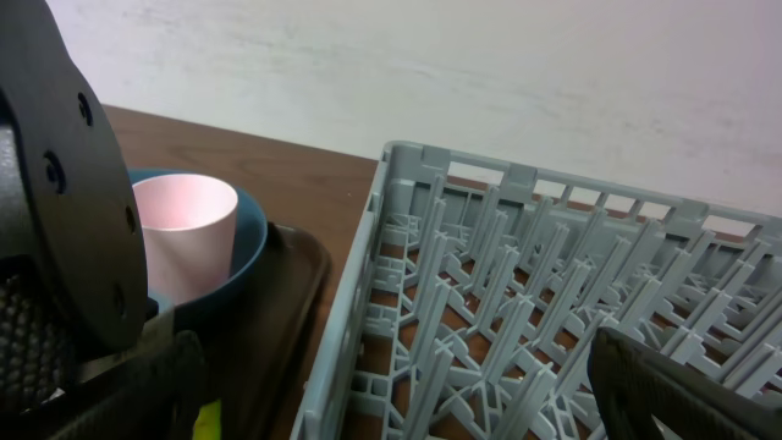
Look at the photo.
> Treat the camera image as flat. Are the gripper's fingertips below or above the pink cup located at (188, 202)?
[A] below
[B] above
A
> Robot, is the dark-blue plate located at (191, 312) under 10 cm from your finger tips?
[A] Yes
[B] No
B
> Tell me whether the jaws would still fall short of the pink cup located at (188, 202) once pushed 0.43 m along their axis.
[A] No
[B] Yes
A
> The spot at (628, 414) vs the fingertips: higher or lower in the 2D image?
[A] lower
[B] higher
A
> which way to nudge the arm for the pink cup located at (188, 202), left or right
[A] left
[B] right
A
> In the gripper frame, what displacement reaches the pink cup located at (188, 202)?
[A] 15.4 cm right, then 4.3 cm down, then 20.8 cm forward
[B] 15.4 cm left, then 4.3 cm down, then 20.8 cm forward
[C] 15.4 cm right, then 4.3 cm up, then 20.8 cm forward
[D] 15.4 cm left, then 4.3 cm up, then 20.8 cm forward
B
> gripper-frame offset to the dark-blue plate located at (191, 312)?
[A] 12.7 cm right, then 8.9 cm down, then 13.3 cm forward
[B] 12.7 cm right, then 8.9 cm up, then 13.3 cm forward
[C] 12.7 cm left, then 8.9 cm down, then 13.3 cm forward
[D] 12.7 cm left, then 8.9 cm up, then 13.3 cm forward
C
